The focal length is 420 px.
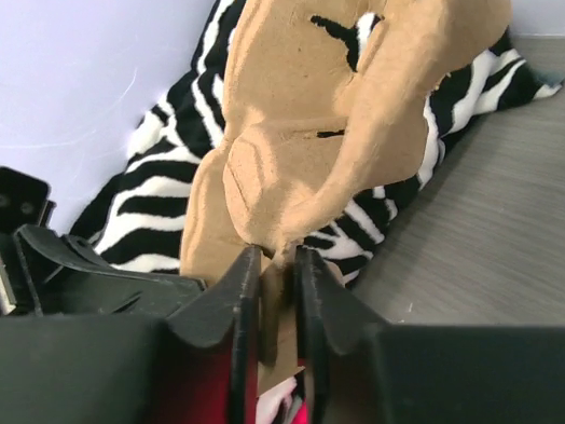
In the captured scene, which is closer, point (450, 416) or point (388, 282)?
point (450, 416)

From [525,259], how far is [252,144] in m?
0.373

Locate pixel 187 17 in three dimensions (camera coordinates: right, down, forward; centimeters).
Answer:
(-12.4, -25.2, 54.7)

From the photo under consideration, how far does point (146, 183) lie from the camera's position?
1.568ft

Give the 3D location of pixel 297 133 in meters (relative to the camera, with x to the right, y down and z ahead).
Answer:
(0.005, -0.028, 0.151)

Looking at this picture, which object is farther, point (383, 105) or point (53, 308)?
point (53, 308)

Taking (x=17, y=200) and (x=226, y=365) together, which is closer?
(x=226, y=365)

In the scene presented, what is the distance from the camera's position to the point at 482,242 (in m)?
0.448

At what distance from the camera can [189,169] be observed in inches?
18.61

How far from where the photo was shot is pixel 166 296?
216 millimetres

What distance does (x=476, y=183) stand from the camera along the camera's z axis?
0.482m

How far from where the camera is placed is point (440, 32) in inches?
3.40

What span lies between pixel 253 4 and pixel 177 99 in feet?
1.358

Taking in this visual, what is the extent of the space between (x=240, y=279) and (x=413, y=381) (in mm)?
81

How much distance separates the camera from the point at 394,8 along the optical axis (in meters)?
0.144

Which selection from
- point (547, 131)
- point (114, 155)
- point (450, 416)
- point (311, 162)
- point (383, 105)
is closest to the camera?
point (450, 416)

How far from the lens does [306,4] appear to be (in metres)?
0.152

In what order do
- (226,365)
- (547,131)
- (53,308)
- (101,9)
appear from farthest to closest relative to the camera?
(101,9) → (547,131) → (53,308) → (226,365)

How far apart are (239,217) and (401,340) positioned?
0.373 ft

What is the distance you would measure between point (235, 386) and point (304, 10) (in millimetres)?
134

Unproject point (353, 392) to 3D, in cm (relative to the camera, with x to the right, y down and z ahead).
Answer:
(0.8, 2.1, 4.8)

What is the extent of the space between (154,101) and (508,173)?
445mm

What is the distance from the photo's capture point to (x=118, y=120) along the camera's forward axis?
54.6 centimetres
